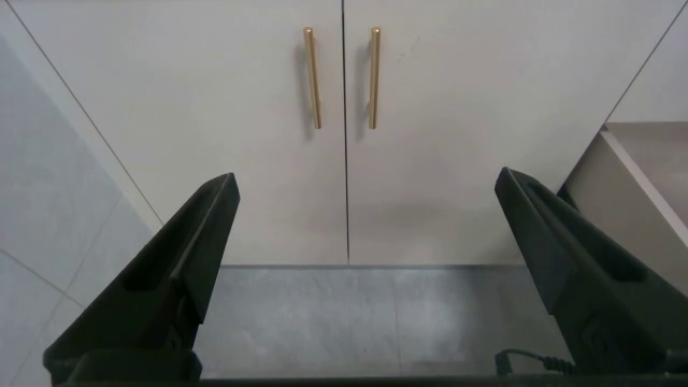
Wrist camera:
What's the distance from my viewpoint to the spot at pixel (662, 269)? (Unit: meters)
The depth is 0.461 m.

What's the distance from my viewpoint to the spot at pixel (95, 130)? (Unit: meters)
The depth is 0.537 m.

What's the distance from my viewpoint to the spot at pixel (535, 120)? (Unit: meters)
The depth is 0.536 m.

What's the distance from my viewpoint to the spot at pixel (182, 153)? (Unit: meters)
The depth is 0.575 m.

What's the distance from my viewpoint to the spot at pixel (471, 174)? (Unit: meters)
The depth is 0.627 m.

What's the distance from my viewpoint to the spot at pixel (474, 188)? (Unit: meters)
The depth is 0.658 m.

